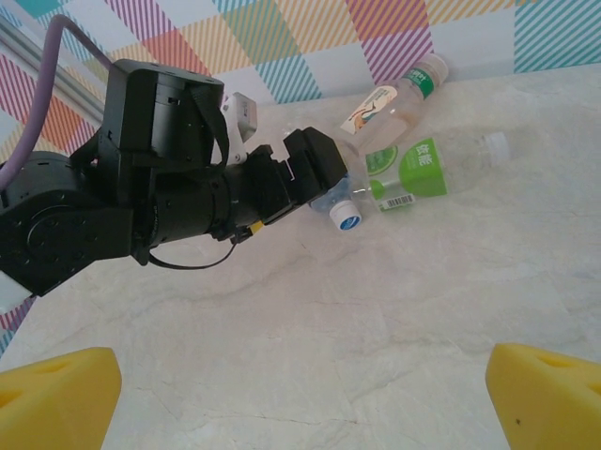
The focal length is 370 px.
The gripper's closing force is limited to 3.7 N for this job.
Verify: width of the object at column 381, row 105 > 140 millimeters? True or false?
false
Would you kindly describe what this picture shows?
A black robot arm reaches over a pale marble-patterned surface towards a group of plastic bottles near a colourful patterned wall, with yellow gripper fingers visible at the bottom corners.
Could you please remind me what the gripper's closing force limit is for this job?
The gripper's closing force is limited to 3.7 N.
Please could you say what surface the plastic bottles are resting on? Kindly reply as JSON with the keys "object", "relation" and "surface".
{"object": "plastic bottles", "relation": "on", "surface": "pale marble-patterned surface"}
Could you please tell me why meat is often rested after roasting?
Resting helps the meat hold on to its juices when it is carved.
The object at column 381, row 105 — depth? Use a full sentence.
The distance between the lens and the object at column 381, row 105 is 428 millimeters.
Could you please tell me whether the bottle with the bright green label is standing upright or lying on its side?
The bottle with the bright green label is lying on its side.
